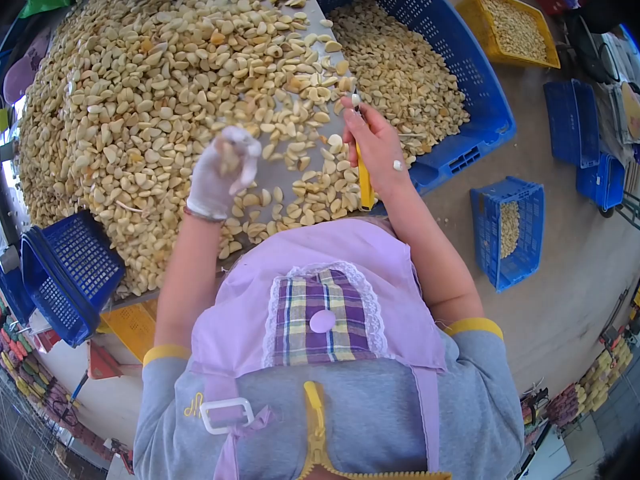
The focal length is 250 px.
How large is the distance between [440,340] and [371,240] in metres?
0.137

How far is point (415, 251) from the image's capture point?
0.331 meters

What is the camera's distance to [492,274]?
1127mm

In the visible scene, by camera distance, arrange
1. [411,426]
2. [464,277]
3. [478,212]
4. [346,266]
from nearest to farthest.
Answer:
[411,426] → [346,266] → [464,277] → [478,212]

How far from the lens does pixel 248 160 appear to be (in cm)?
30.3

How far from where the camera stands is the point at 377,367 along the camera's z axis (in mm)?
163

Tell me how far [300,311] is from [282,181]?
0.929 ft

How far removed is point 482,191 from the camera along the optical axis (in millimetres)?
1106

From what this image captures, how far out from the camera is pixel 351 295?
20.3 centimetres

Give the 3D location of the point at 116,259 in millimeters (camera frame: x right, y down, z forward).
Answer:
(-424, 40, 383)

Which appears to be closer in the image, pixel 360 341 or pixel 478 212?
pixel 360 341

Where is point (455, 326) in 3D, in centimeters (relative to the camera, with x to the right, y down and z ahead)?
(16.6, 10.5, 25.4)

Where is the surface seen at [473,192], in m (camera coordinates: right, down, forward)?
(0.839, -0.259, 1.140)

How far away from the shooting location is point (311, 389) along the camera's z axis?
0.546 ft

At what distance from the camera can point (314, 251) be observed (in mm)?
279

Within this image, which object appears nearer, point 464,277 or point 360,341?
point 360,341

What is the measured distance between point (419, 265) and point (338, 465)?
0.275 metres

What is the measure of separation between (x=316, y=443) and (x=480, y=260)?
5.029 ft

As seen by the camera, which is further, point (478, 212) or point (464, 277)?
point (478, 212)

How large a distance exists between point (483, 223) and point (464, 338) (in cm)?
119.3

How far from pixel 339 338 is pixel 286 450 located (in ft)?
0.328

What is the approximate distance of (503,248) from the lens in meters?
1.235

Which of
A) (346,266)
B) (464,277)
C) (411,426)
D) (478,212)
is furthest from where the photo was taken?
(478,212)
